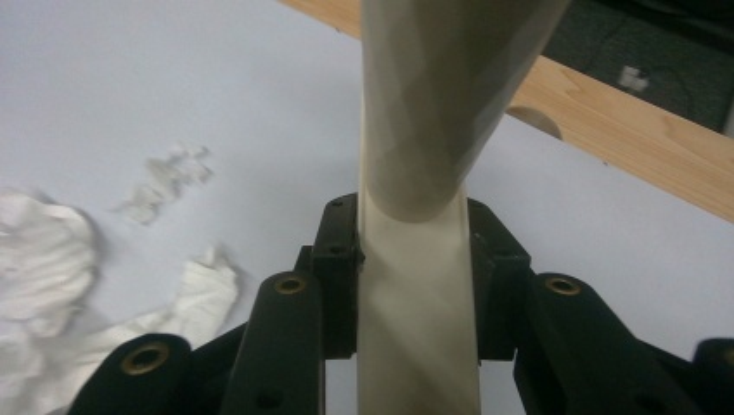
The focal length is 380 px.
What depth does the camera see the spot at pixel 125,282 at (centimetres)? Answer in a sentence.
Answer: The distance between the camera and the spot at pixel 125,282 comes out to 17.6 centimeters.
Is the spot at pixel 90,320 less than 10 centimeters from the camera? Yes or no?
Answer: no
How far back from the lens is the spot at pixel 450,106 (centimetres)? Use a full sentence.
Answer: The scene depth at the spot at pixel 450,106 is 5.2 centimeters.
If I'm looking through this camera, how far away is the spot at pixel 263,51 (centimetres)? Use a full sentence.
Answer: The spot at pixel 263,51 has a depth from the camera of 25.7 centimeters.
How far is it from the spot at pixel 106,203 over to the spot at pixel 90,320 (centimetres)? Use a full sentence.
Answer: The actual distance between the spot at pixel 106,203 and the spot at pixel 90,320 is close to 6.2 centimeters.
